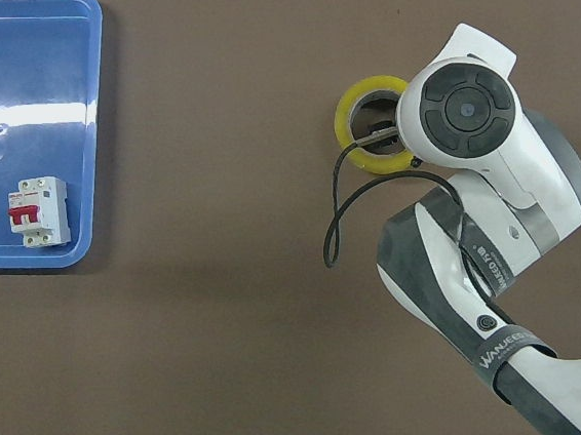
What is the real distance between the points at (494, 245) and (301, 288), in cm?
37.3
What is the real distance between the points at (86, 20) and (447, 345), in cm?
59.1
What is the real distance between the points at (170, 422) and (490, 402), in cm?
37.4
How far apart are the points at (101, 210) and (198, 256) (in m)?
0.126
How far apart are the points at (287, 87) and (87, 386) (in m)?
0.422
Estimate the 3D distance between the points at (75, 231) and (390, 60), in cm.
42.8
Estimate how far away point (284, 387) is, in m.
0.831
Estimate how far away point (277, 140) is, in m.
0.859
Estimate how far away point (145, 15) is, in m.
0.881
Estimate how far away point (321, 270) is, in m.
0.842
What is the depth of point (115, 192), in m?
0.850
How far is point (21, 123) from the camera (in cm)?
85.4
